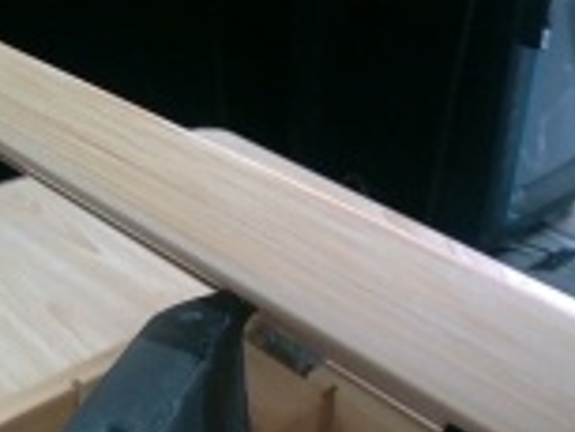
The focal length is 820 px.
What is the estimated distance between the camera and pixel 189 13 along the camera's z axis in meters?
1.502

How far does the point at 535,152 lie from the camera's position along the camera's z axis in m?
1.882

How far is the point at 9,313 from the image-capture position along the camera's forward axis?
1.607ft

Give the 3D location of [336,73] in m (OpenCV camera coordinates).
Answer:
(0.103, -0.282, 1.667)

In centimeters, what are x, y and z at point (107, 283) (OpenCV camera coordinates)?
(-10.8, 4.3, 51.9)

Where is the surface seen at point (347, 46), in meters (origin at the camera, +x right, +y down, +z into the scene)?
(0.126, -0.334, 1.668)

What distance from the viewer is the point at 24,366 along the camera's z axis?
44.6 cm

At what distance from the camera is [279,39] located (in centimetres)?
165.5

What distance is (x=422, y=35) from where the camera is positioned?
4.952 ft

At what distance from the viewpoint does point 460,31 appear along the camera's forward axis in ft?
4.739

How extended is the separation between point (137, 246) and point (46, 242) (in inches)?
2.30

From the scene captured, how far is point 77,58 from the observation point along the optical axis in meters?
1.378

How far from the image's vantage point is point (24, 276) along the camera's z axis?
0.525 meters

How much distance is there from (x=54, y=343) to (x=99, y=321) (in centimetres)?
3.0

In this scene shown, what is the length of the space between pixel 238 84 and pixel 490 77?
18.87 inches
